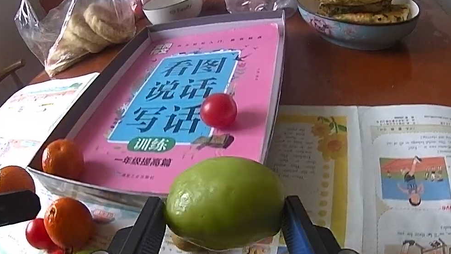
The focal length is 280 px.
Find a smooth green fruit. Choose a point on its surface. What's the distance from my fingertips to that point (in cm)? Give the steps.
Where the fingertips would meet: at (226, 207), depth ≈ 12.9 cm
Smooth green fruit: at (225, 204), depth ≈ 10.0 cm
Ahead = object depth − fingertip depth = 10.0 − 12.9 = -2.9 cm
Right of the fingertips ≈ -0.1 cm
Down from the fingertips ≈ -1.0 cm
Distance = √(ahead² + right² + down²) = √((-2.9)² + (-0.1)² + (-1.0)²) = 3.1 cm
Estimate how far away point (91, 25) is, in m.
0.464
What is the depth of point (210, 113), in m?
0.240
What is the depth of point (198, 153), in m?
0.236
